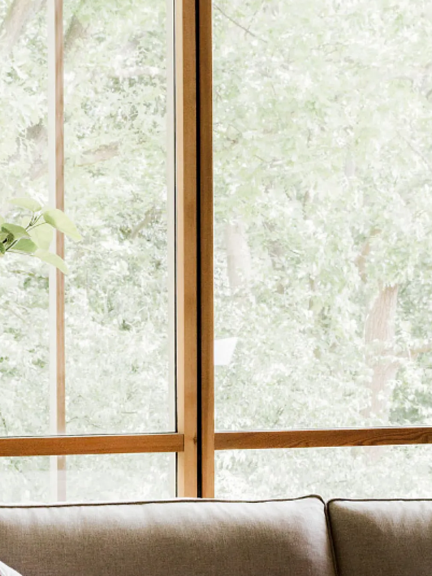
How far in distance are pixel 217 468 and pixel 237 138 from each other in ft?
3.71

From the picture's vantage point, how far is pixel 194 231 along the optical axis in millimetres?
4302

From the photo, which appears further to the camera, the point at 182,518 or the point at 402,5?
the point at 402,5

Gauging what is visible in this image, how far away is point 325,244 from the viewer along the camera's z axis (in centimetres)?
448

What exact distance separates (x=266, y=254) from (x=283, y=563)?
1180 millimetres

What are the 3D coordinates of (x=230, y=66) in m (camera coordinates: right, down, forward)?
(0.05, -0.76, 4.42)

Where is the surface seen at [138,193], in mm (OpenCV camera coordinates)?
(-263, -321, 4328)

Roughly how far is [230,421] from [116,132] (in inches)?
41.7

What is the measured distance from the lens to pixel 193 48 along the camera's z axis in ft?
14.2

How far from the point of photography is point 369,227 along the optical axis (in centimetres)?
452

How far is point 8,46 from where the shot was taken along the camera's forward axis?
418cm

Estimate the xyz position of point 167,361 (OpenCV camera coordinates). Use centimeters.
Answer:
(-16, 25, 433)

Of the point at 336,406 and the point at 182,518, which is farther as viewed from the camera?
the point at 336,406

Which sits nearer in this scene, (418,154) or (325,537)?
(325,537)

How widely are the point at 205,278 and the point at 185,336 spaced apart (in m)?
0.21

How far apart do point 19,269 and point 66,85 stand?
63cm

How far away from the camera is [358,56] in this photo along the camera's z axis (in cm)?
451

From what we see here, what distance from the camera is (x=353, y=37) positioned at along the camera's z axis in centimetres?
450

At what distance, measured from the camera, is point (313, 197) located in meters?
4.47

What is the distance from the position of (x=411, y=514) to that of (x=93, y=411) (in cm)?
109

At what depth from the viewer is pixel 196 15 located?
4.33 m
